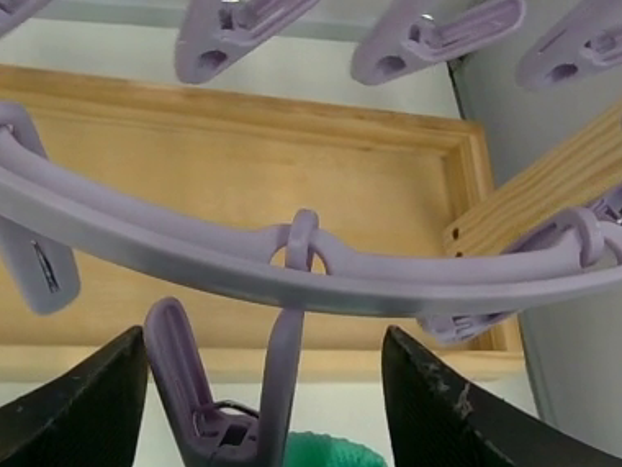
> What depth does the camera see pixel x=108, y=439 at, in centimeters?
10.9 centimeters or so.
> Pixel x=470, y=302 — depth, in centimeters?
Roughly 11.2 centimeters from the viewpoint.
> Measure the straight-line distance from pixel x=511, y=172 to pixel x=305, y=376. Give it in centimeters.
The distance is about 33.5 centimeters.
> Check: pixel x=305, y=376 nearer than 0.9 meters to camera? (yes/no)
yes
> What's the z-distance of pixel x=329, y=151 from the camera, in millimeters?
It's about 611 millimeters away.
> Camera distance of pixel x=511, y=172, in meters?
0.682 meters from the camera.
